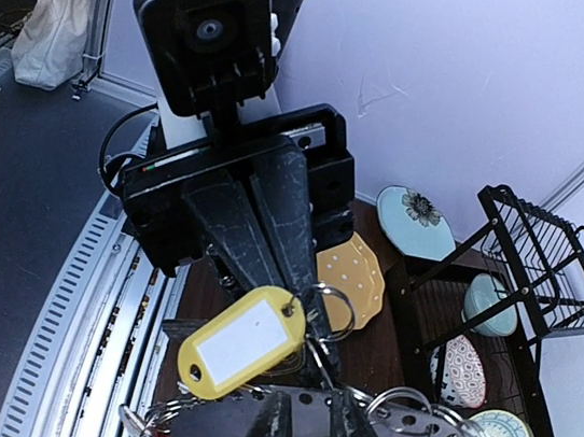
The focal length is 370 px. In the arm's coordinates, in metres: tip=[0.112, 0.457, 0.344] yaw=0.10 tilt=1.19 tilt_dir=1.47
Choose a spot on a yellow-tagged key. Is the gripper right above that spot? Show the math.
Yellow-tagged key: pixel (251, 337)
Where the gripper would land: (297, 412)
Gap right in the picture ≈ -0.018 m
Gap up in the picture ≈ 0.019 m
Picture right, in the arm's axes = (cos(yaw), sin(yaw)) = (cos(0.10), sin(0.10)) = (0.995, 0.100)
Picture up, in the arm's axes = (-sin(yaw), cos(yaw)) = (-0.100, 0.995)
Move = gap right × picture right + gap up × picture up = -0.018 × (0.995, 0.100) + 0.019 × (-0.100, 0.995) = (-0.020, 0.017) m
New position = tip + move = (0.112, 0.457) + (-0.020, 0.017) = (0.092, 0.474) m
Distance to move = √((-0.020)² + 0.017²) = 0.026 m
Lined up (within 0.02 m)? 0.026 ≥ 0.02, so no
